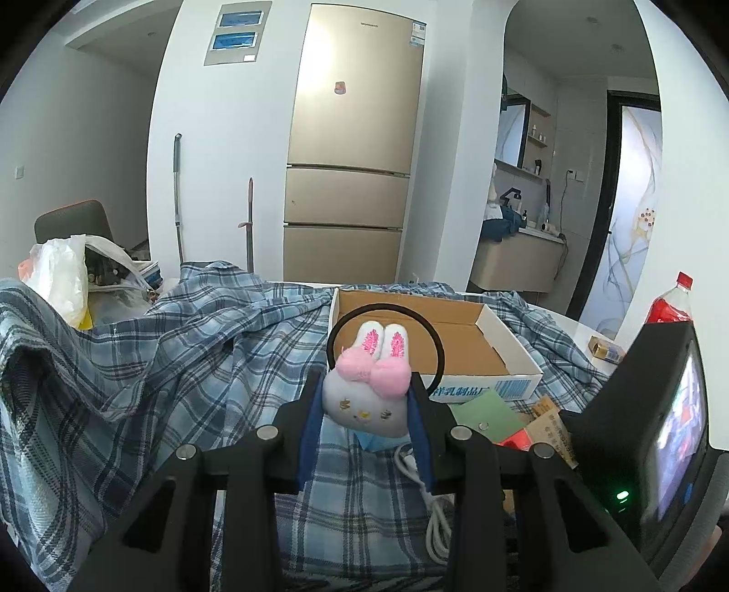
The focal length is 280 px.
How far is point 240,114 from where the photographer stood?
1.190 metres

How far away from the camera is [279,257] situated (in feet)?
5.414

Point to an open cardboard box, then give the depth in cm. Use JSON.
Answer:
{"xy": [497, 387], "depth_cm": 26.6}

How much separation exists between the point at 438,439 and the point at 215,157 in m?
1.731

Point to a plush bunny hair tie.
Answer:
[365,391]

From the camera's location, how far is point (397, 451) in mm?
209

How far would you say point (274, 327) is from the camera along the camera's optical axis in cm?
36.4

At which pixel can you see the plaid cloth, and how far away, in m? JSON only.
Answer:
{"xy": [183, 356], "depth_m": 0.249}

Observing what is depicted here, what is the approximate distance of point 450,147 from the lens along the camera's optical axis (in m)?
1.216

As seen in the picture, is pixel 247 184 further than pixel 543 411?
Yes

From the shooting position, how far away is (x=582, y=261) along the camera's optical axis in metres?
1.599

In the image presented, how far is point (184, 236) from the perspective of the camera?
1424 millimetres

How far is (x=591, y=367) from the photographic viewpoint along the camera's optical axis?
28.2 centimetres

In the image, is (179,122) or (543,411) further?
(179,122)

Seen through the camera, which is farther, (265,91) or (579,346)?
(265,91)

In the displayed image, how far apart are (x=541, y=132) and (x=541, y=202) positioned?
601mm

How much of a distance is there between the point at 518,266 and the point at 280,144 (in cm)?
159.1

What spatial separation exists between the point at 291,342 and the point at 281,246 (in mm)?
1403

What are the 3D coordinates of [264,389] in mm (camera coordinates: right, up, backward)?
(-99, -82, -259)

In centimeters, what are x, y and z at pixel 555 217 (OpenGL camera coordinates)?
(153.5, 72.0, -179.2)
